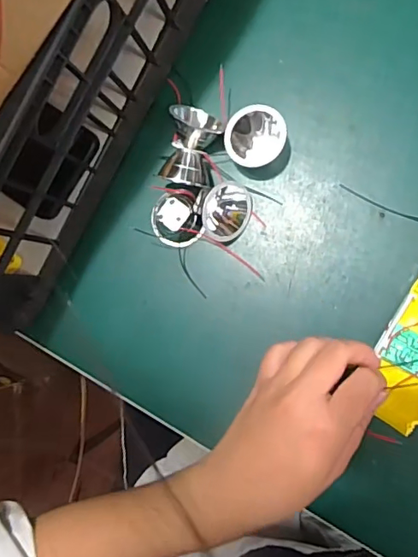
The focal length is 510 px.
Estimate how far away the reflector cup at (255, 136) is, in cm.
37.5
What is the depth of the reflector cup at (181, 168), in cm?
38.4
